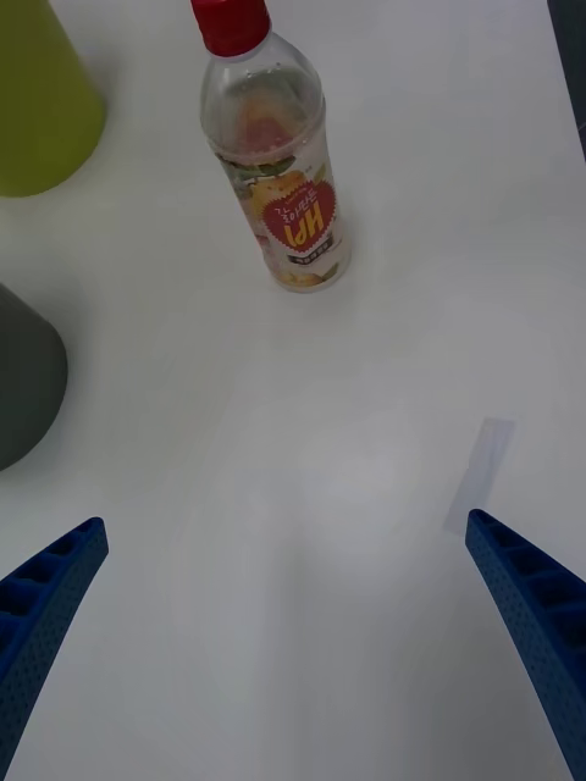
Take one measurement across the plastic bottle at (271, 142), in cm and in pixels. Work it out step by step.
Actual size ≈ 6.2 cm
Endpoints: (213, 152), (325, 133)
Size in the image = √((325 - 213)² + (152 - 133)²) = 114 px
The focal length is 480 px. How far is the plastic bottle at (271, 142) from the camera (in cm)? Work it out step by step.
Distance from the camera = focal length × actual size / size in the image = 480 × 6.2 / 114 = 26.1 cm
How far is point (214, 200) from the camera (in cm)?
43.2
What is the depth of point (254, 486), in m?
0.350
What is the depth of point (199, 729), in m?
0.314
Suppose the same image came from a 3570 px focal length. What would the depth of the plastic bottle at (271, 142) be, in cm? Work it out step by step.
Distance from the camera = focal length × actual size / size in the image = 3570 × 6.2 / 114 = 194.2 cm
